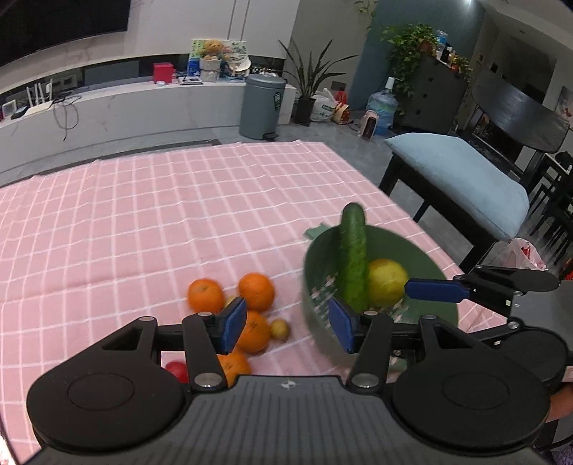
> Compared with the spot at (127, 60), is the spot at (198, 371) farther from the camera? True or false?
false
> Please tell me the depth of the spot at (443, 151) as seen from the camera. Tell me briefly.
The camera sees the spot at (443, 151) at a depth of 0.654 metres.
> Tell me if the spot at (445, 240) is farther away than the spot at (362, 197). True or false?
true
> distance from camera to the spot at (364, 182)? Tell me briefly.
The distance from the camera to the spot at (364, 182) is 0.625 metres.
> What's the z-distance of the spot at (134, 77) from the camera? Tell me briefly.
Measured from the camera, the spot at (134, 77) is 1.383 metres away.
